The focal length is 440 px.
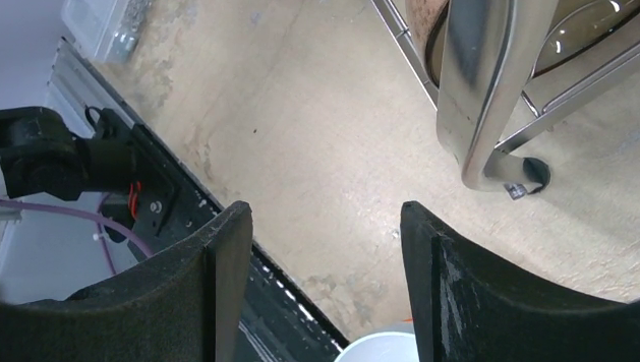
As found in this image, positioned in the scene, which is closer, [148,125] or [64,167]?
[64,167]

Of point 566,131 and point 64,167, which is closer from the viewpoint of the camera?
point 566,131

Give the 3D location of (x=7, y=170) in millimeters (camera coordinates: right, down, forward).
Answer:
(-290, -10, 415)

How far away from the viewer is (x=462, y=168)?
142 mm

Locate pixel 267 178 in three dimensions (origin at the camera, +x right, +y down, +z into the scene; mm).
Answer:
(-49, -3, 418)

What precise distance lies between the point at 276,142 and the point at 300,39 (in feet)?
0.317

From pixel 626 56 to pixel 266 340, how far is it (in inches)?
13.82

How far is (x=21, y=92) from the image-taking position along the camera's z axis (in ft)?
2.294

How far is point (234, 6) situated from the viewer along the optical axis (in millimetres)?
451

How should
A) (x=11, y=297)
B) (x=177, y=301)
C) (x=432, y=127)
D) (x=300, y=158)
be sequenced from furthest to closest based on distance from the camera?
(x=11, y=297) → (x=300, y=158) → (x=432, y=127) → (x=177, y=301)

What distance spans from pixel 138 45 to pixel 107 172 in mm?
175

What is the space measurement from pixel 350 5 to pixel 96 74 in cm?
43.7

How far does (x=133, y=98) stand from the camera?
1.854 feet

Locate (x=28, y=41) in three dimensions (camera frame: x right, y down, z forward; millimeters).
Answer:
(-438, -211, 662)

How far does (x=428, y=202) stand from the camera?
1.041 feet

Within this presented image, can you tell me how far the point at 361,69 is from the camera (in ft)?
1.159

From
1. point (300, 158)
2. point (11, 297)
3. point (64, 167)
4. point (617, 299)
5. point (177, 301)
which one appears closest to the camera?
point (177, 301)

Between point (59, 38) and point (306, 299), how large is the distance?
1.960 ft

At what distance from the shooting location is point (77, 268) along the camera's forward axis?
63.4 cm

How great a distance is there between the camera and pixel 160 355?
7.1cm

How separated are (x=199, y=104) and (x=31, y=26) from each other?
37.3 cm

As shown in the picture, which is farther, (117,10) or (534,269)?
(117,10)

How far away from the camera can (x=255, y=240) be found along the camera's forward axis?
1.394 ft
